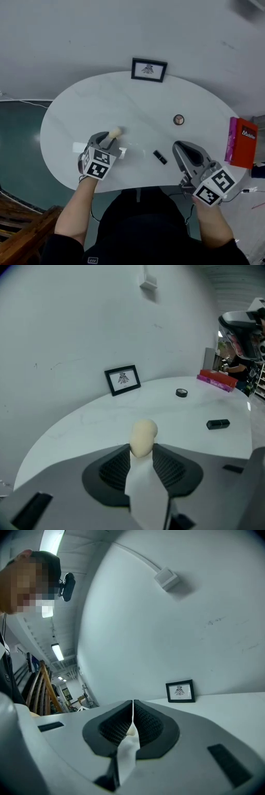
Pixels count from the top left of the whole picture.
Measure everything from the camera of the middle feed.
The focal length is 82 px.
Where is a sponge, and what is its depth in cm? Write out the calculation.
Position in the image: (142, 437)
Endpoints: (138, 457), (147, 419)
Apparent size = √((147 - 138)² + (457 - 419)²) = 39 px
Physical size ≈ 5.8 cm
Depth = focal length · physical size / apparent size = 82 · 5.8 / 39 = 12.2 cm
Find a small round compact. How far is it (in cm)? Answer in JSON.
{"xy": [181, 392], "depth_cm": 31.3}
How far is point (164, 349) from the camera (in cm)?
45.4
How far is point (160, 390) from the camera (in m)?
0.383
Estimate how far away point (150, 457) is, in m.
0.148
